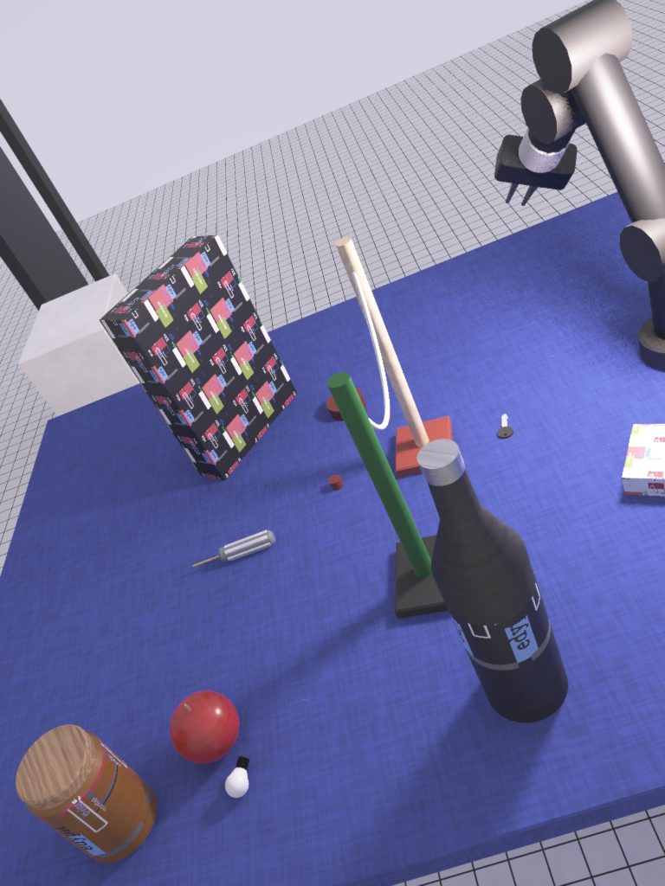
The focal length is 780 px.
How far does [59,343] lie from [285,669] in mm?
1197

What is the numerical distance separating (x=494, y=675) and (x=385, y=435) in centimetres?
46.9

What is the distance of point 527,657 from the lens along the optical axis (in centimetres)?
63.4

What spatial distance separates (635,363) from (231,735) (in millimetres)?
665

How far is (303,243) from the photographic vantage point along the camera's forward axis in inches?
136.48

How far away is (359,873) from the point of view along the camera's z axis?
0.649 m

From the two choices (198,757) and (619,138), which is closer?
(198,757)

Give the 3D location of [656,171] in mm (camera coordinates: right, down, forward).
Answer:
(354, -297, 847)

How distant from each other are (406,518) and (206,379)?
1.363 ft

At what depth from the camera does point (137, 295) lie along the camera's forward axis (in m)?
1.002

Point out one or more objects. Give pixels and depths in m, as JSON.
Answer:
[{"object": "jar", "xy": [87, 793], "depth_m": 0.678}, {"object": "bulb", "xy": [238, 779], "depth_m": 0.733}]

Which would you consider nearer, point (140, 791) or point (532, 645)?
point (532, 645)

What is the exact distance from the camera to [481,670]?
0.661 metres

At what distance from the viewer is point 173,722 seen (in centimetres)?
76.1

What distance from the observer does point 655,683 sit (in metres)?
0.677

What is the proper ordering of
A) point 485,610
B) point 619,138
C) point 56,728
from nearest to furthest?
1. point 485,610
2. point 56,728
3. point 619,138

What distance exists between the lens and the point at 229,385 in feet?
3.643

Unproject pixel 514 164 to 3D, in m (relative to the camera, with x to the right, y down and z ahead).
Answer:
(0.244, -0.372, 1.037)
